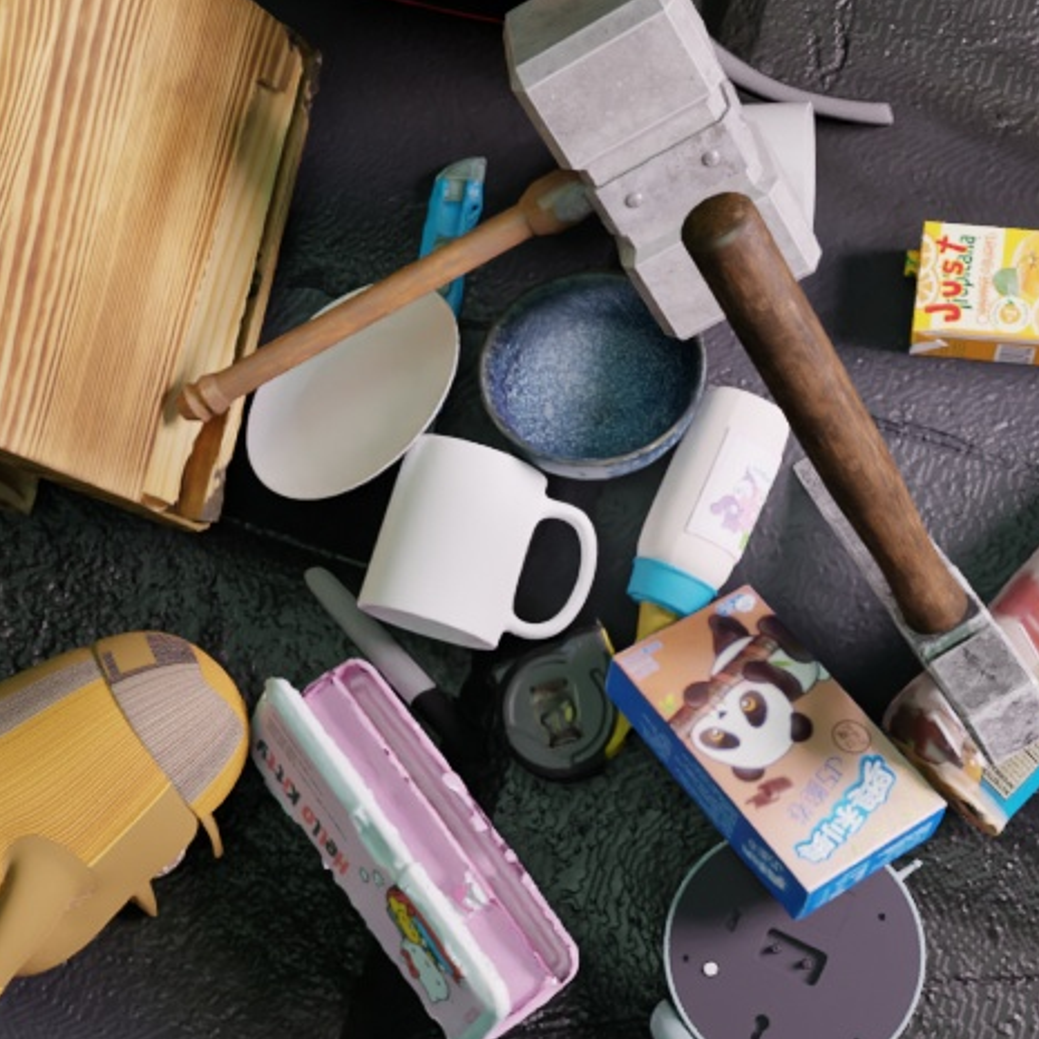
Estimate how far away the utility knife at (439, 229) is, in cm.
110.5
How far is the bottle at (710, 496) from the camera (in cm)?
103.8
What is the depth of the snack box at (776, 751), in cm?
98.2
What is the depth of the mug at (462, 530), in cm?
104.4
